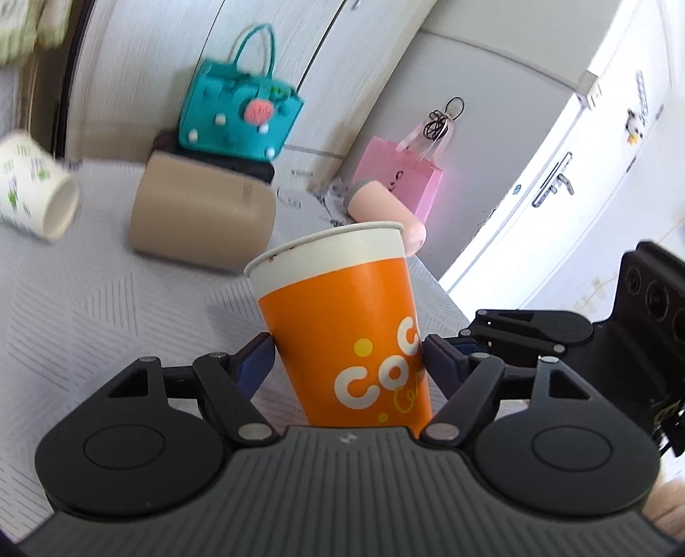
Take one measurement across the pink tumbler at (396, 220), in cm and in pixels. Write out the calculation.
Actual size ~ 12.4 cm
Edges: (347, 188), (425, 239)
Size in pixels = sqrt((425 - 347)**2 + (239 - 188)**2) = 93 px
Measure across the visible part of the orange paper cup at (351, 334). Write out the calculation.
Actual size ~ 6.4 cm
Edges: (277, 348), (417, 323)
Size in pixels = sqrt((417 - 277)**2 + (348 - 323)**2) = 142 px
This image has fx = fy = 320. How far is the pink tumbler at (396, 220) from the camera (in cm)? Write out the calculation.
Distance from the camera = focal length * actual size / size in pixels = 320 * 12.4 / 93 = 42.7 cm
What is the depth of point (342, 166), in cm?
130.1
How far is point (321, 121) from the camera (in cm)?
108.6
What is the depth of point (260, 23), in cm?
69.0
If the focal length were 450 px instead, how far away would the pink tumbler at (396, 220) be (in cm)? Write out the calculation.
Distance from the camera = focal length * actual size / size in pixels = 450 * 12.4 / 93 = 60.0 cm
